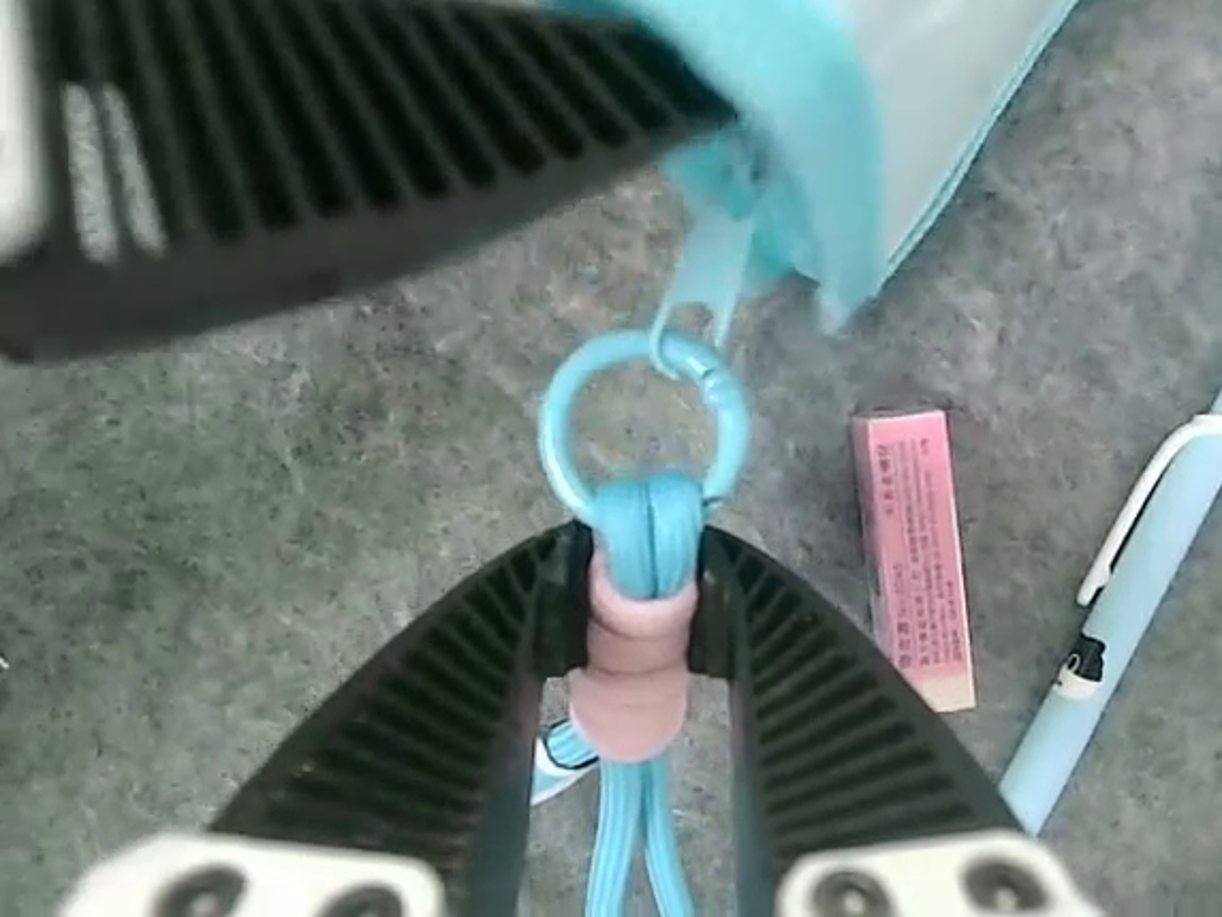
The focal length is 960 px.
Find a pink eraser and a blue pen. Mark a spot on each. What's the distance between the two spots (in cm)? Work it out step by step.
Pink eraser: at (913, 554), depth ≈ 18.6 cm
Blue pen: at (1135, 597), depth ≈ 20.0 cm
Offset in the image plane ≈ 5.0 cm
Depth offset = 20.0 - 18.6 = 1.4 cm
Straight-line distance = √(offset in the image plane² + depth offset²) = √(5.0² + 1.4²) = 5.2 cm
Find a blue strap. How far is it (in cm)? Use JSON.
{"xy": [639, 522], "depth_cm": 12.5}
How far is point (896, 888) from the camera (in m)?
0.077
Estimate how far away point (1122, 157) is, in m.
0.199
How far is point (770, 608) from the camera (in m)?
0.116
